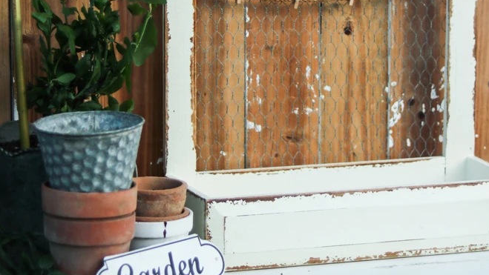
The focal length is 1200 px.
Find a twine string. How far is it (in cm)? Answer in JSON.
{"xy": [316, 0], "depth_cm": 217.9}
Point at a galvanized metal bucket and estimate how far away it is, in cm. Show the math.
Pixel: (90, 150)
Endpoints: (41, 150), (137, 149)
Span in pixels = √((137 − 41)² + (150 − 149)²) = 96 px
Physical span ≈ 14.3 cm
Depth = focal length × physical span ÷ span in pixels = 1200 × 14.3 ÷ 96 = 178.8 cm
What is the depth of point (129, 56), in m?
1.92
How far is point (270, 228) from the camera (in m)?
1.94
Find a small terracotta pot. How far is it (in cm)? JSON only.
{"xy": [87, 234], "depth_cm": 176.5}
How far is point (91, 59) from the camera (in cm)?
195.1
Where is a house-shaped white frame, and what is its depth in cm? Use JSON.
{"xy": [337, 190], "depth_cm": 207.3}
